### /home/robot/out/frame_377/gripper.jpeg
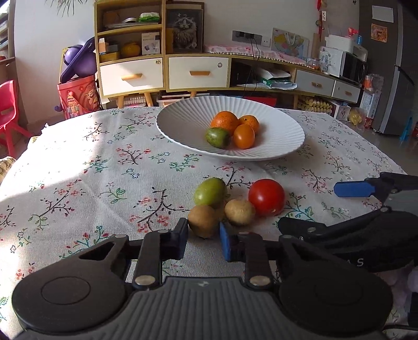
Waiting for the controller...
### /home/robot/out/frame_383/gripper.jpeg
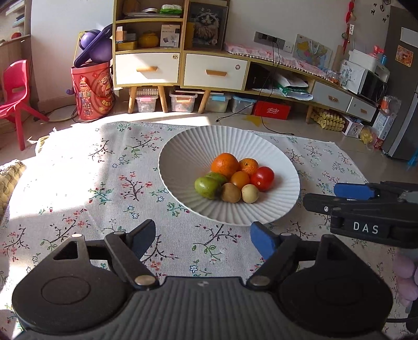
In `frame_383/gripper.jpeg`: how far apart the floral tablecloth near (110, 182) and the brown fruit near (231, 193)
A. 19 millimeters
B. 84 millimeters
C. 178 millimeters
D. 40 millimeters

C.

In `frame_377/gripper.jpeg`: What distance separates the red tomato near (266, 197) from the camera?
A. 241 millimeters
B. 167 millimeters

B.

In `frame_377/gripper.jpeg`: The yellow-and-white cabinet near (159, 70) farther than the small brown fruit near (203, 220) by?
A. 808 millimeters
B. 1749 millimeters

A.

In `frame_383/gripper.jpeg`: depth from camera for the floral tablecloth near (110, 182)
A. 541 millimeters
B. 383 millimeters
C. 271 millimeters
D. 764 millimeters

C.

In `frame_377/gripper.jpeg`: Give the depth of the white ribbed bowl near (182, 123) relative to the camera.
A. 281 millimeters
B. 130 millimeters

A.

